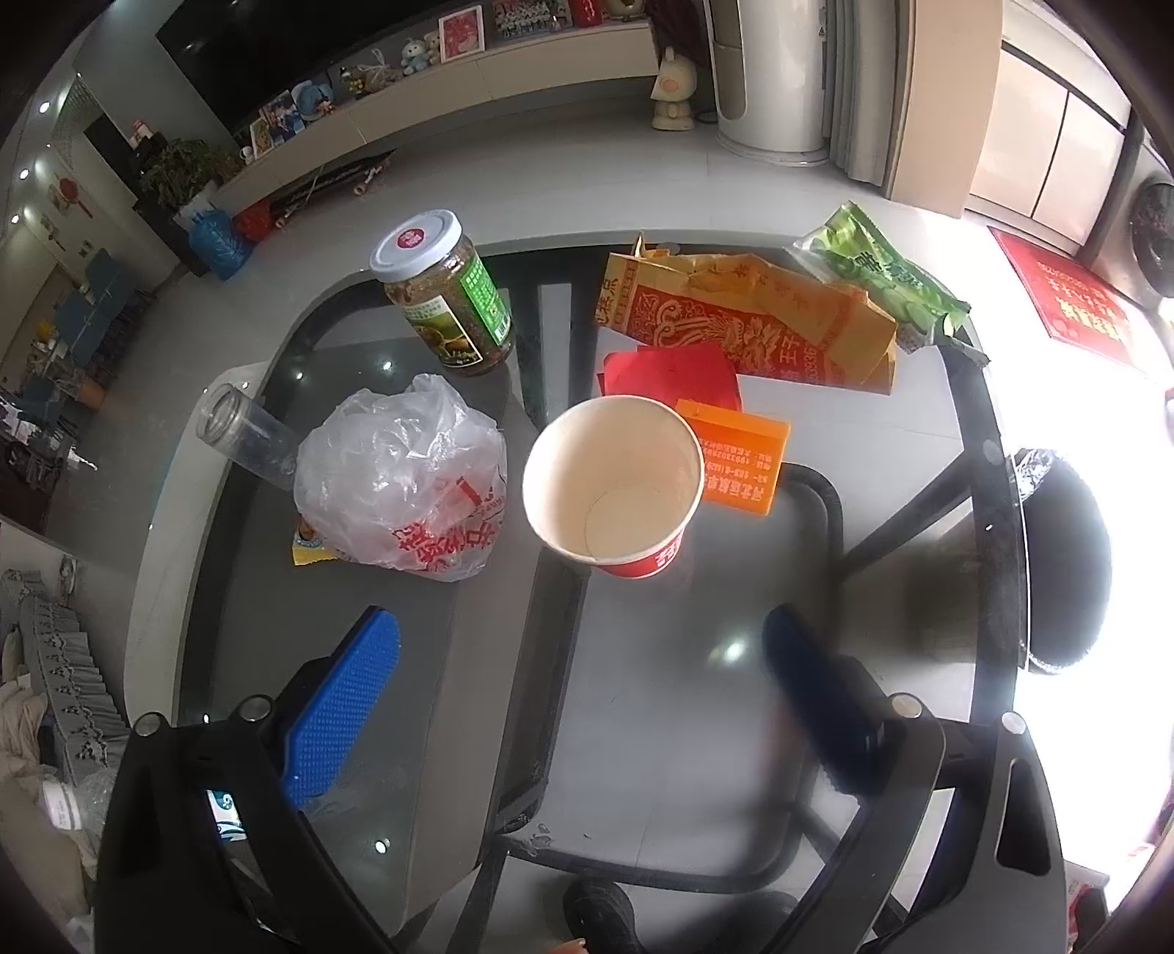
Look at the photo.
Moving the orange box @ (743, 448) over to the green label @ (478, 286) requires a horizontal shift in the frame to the left.
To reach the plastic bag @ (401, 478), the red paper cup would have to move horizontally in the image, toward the left.
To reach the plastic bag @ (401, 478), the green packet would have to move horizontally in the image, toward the left.
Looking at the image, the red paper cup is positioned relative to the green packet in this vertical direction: down.
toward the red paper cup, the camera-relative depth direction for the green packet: closer
